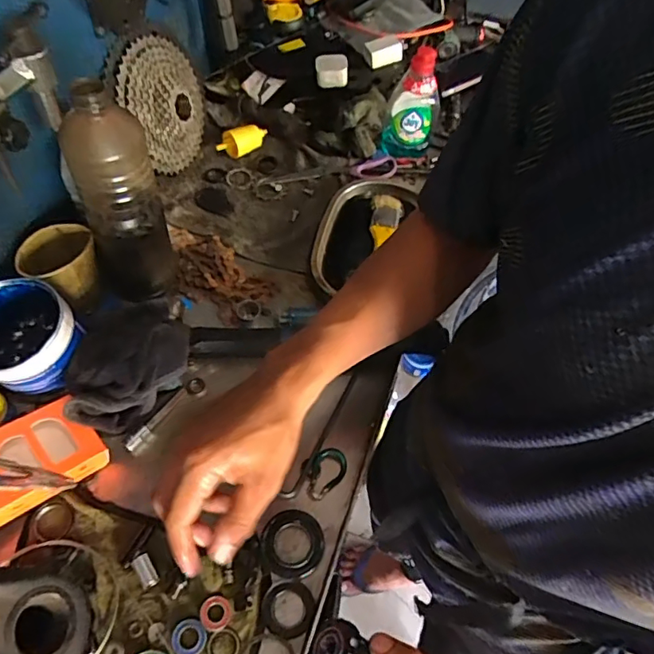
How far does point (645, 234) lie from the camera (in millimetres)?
212

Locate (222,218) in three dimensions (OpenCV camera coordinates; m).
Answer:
(-0.144, -0.150, 0.721)

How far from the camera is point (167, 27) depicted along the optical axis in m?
0.694

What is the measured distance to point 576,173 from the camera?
241 mm

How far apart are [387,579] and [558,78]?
1205 mm

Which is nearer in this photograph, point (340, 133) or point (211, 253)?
point (211, 253)

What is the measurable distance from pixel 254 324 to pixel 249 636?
317 mm

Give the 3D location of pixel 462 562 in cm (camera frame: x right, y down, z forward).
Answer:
(12.8, 22.3, 49.5)

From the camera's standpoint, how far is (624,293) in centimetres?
22.5

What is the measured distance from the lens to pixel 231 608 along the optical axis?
0.480 meters

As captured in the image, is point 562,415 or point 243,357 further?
point 243,357

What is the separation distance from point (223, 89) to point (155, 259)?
35.6 centimetres

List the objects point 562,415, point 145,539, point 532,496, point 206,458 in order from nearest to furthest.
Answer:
point 562,415, point 532,496, point 206,458, point 145,539

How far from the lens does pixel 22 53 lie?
46.8 centimetres

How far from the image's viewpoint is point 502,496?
0.360 metres

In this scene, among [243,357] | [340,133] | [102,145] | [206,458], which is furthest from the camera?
[340,133]

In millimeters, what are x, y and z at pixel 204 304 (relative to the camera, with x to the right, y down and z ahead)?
(-153, -28, 653)

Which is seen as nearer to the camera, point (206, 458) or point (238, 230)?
point (206, 458)

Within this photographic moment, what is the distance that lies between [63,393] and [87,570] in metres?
0.180

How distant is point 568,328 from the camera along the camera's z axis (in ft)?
0.841

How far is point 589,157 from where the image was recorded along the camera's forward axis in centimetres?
23.6

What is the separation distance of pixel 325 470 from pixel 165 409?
18.6cm

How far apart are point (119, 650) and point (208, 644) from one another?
0.078 metres
